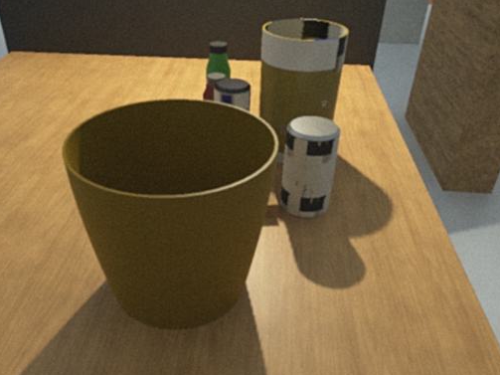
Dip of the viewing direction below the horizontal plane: 32 deg
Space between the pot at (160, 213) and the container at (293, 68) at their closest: 20 cm
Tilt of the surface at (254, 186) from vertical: 3 deg
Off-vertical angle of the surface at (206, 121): 4 deg
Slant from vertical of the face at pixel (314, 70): 0 deg
